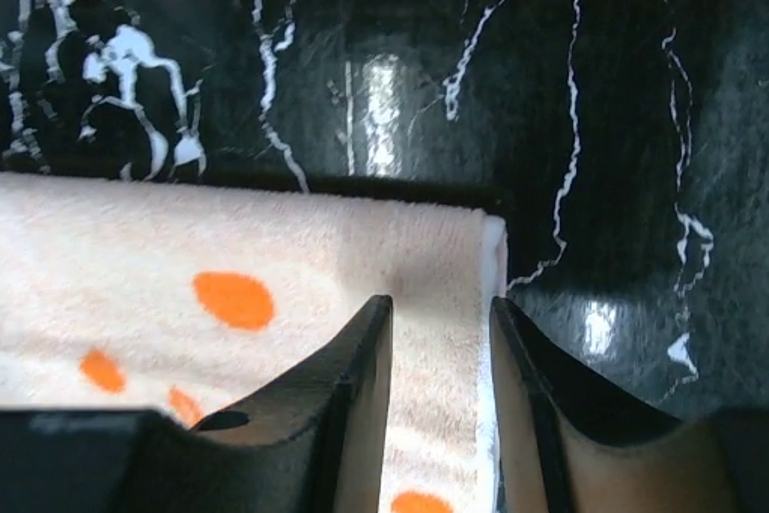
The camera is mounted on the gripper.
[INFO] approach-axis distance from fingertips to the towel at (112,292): 1 inch
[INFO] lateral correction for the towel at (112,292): Left
